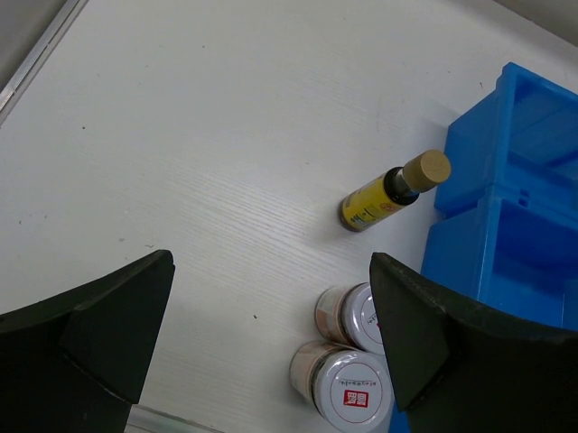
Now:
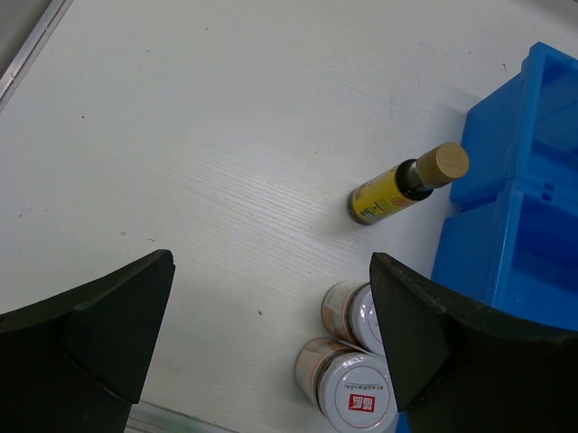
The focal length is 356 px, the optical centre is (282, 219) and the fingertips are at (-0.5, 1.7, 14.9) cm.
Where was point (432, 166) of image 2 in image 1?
[417, 172]
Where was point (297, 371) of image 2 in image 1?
[292, 373]
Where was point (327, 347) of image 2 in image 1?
[321, 348]
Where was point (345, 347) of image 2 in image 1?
[338, 347]
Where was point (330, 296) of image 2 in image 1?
[322, 300]
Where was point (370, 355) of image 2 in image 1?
[364, 353]
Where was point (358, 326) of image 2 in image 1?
[351, 325]
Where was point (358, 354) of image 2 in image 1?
[352, 351]
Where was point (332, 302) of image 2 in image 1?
[325, 305]
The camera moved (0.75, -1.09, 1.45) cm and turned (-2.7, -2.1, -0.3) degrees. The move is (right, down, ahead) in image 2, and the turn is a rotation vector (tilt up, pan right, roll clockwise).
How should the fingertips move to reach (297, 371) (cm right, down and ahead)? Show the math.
In image 1: (292, 373)
Lens distortion: small
Without the rotation = (292, 373) rotated by (2.7, 2.1, 0.3) degrees = (304, 354)
Parallax in y = 354 - 371 = -17 px
Pixels from centre = 354 - 219 = 135 px
Depth = (focal length · move down - pixels from centre · move ahead) / parallax = (356 · (-1.09) - 135 · 1.45) / (-17) = (-388.04 - 195.75) / (-17) = -583.79 / (-17) = 34.3 cm
Right of the camera = (x - centre x) · depth / focal length = (297 - 282) · 34.3 / 356 = 1.4 cm
Down from the camera = (y - centre y) · depth / focal length = (371 - 219) · 34.3 / 356 = 14.6 cm
Offset = (right, down, depth) - fingertips = (1.4, 14.6, 34.3) - (-0.5, 1.7, 14.9) = (1.9, 12.9, 19.4) cm
Between the fingers? no
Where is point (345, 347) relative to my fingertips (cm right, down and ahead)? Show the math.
In image 1: (338, 347)
Lens distortion: small
Without the rotation = (338, 347) rotated by (2.7, 2.1, 0.3) degrees = (350, 329)
Parallax in y = 329 - 347 = -18 px
Pixels from centre = 329 - 219 = 110 px
Depth = (focal length · move down - pixels from centre · move ahead) / parallax = (356 · (-1.09) - 110 · 1.45) / (-18) = (-388.04 - 159.5) / (-18) = -547.54 / (-18) = 30.4 cm
Right of the camera = (x - centre x) · depth / focal length = (345 - 282) · 30.4 / 356 = 5.4 cm
Down from the camera = (y - centre y) · depth / focal length = (347 - 219) · 30.4 / 356 = 10.9 cm
Offset = (right, down, depth) - fingertips = (5.4, 10.9, 30.4) - (-0.5, 1.7, 14.9) = (5.9, 9.2, 15.5) cm
Between the fingers? no
